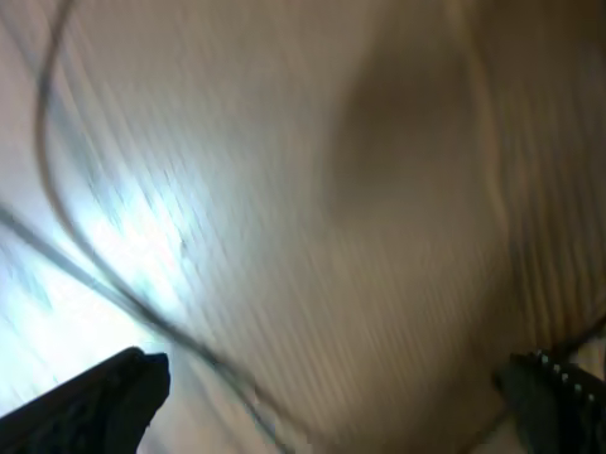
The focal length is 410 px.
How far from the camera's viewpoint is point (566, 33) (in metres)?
0.197

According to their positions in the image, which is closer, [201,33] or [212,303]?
[201,33]

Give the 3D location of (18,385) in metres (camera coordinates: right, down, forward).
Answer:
(-0.155, 0.087, 0.237)

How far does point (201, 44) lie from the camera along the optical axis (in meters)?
0.196

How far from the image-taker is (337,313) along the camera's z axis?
232 mm

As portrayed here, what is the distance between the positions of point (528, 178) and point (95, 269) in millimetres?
236

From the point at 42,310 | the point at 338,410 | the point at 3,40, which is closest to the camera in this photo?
the point at 3,40

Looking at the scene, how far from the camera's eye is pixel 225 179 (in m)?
0.212

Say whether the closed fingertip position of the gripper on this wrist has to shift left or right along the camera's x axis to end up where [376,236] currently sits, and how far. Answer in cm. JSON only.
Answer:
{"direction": "right", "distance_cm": 3.3}

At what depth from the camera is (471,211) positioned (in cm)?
21.9

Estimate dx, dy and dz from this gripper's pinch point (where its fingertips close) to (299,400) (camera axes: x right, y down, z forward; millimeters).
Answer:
(-9, 70, 150)

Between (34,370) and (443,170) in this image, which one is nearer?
(443,170)

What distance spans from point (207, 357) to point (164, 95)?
142mm

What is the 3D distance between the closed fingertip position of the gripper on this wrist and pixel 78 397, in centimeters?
5.1

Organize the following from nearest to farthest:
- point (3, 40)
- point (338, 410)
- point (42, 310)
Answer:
point (3, 40) < point (42, 310) < point (338, 410)

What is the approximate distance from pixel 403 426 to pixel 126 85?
0.247m

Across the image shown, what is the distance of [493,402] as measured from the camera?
25.1 centimetres

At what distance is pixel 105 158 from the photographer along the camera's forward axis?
208mm

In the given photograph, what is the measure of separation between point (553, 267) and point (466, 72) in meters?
0.125

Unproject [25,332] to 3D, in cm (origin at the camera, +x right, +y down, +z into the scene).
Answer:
(-14.6, 5.6, 22.9)

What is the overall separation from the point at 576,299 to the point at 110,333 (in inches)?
10.64

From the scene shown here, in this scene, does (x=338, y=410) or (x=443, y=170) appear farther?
(x=338, y=410)

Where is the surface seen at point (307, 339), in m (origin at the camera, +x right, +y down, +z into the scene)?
(0.003, 0.065, 0.235)

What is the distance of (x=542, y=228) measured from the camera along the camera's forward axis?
22.3 cm

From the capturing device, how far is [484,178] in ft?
0.704

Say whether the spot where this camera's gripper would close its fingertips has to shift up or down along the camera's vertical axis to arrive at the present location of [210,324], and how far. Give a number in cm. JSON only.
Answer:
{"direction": "down", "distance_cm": 2.0}

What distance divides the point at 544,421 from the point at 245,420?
0.200m
